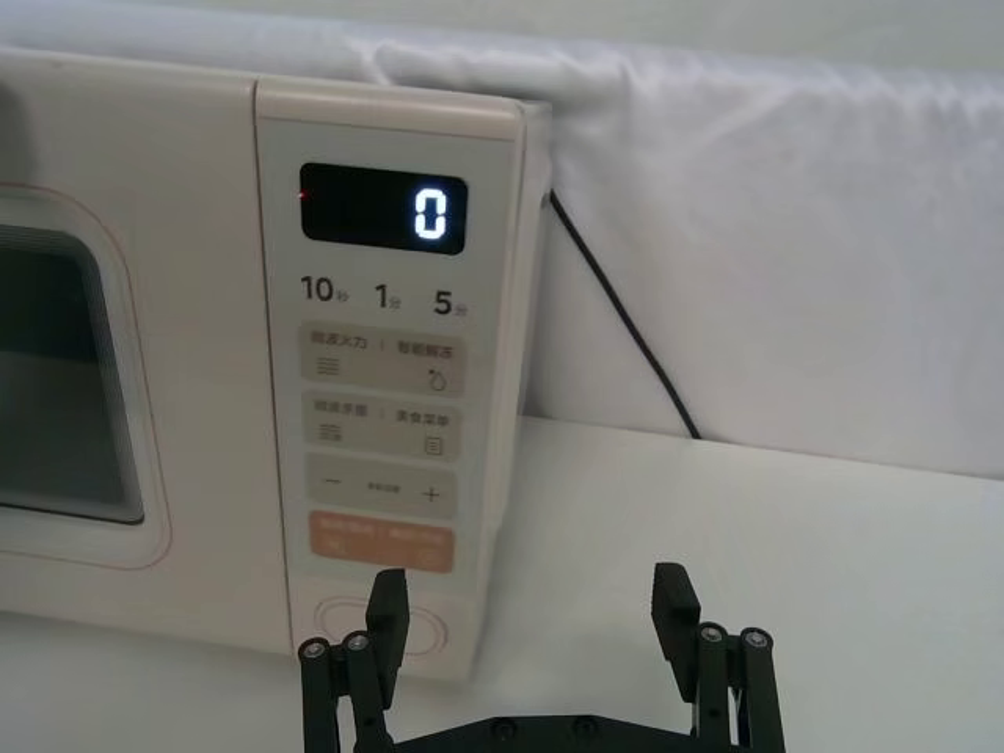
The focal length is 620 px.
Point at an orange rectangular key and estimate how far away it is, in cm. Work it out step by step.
Position in the image: (380, 543)
Opposite edges: (309, 531), (453, 552)
Apparent size = sqrt((453 - 309)**2 + (552 - 531)**2) = 146 px
Real size ~ 5.8 cm
Distance from the camera = focal length * real size / apparent size = 620 * 5.8 / 146 = 24.6 cm
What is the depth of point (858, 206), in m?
0.431
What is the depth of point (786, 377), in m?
0.497
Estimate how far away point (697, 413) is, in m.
0.525
